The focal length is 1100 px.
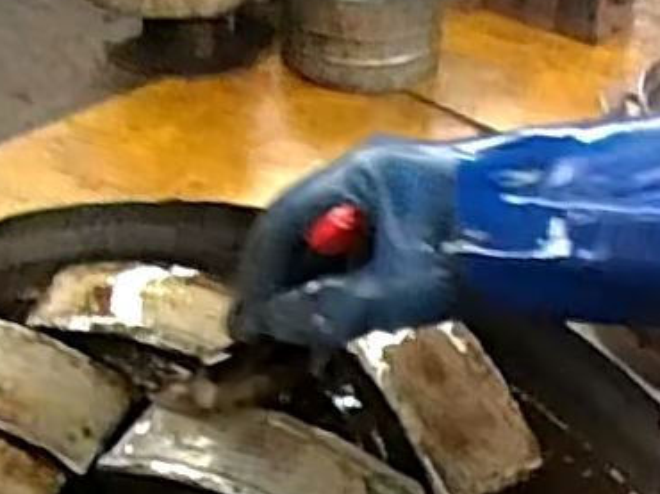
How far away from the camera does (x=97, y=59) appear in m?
1.845

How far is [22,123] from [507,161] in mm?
1343

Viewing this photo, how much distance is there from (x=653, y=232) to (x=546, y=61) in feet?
5.016

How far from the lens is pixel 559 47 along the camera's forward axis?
189.8 cm

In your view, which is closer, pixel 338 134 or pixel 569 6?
pixel 338 134

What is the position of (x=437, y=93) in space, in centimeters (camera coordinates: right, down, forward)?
(17.2, -24.4, 174.8)

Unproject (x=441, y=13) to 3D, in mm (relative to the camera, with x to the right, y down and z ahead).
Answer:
(199, -417, 1959)

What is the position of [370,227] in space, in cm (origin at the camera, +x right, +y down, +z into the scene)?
(1.6, -0.8, 44.3)

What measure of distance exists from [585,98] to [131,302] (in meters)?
1.358

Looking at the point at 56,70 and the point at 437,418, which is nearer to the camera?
the point at 437,418

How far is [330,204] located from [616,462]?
284 mm

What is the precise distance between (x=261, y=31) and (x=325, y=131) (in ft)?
0.931

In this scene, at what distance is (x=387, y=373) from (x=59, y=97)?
129.0 cm

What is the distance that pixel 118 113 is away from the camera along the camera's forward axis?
164.4 cm

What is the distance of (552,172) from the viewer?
0.440 m

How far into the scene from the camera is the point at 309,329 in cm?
46.9

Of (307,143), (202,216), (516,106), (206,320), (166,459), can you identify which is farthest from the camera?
(516,106)

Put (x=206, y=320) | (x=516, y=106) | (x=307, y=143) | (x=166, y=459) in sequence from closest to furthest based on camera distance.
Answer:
(x=166, y=459)
(x=206, y=320)
(x=307, y=143)
(x=516, y=106)

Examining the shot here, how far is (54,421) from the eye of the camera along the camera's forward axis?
56.8cm

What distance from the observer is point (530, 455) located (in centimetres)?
56.2

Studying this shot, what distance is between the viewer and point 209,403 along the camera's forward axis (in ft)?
1.856

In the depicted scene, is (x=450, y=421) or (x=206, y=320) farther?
(x=206, y=320)

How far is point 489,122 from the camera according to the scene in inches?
68.50
